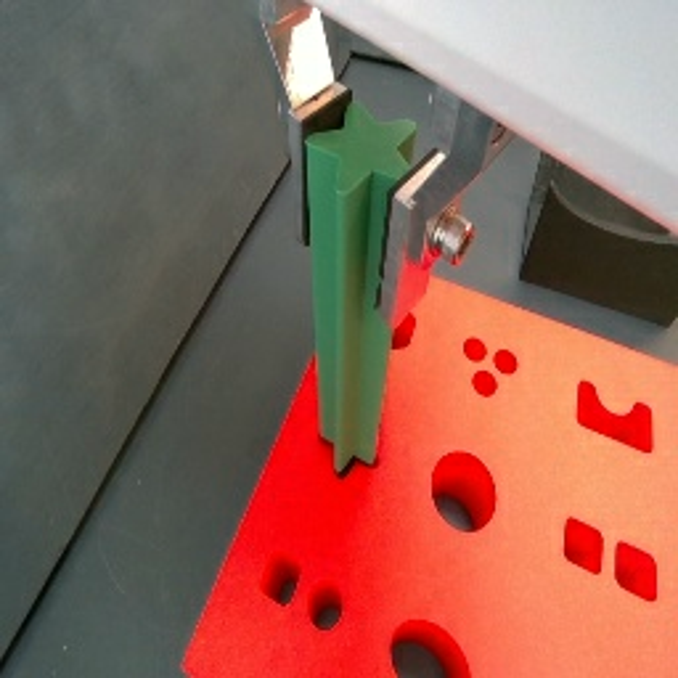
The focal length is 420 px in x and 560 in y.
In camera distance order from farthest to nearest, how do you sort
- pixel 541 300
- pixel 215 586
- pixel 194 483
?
pixel 541 300, pixel 194 483, pixel 215 586

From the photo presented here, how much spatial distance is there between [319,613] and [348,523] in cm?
4.2

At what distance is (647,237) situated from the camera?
305mm

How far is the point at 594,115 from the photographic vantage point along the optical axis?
0.061 m

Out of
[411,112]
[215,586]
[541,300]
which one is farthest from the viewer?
[411,112]

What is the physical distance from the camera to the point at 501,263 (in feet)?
1.239

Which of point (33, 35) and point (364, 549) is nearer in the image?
point (364, 549)

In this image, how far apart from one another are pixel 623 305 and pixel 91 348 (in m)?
0.421

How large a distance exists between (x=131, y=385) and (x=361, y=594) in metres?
0.211

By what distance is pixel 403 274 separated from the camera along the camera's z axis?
0.117m

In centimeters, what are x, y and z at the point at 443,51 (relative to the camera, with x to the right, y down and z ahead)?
(2.0, -3.8, 7.2)

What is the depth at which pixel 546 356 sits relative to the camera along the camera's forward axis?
10.75 inches

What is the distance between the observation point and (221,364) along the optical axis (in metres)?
0.345

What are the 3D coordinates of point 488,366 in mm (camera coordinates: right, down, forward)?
(103, 12, 271)

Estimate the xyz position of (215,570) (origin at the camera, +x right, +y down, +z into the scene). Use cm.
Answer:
(-7.6, 11.3, 27.1)

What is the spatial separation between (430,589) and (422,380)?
9.7 centimetres

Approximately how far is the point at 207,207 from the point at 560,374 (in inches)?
12.00

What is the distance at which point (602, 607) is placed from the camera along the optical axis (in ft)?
0.672

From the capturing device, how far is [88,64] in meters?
0.321

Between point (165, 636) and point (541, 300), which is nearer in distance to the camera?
point (165, 636)

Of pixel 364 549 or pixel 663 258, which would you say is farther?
pixel 663 258

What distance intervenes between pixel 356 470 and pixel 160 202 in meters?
0.239

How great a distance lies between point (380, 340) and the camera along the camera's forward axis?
168 mm
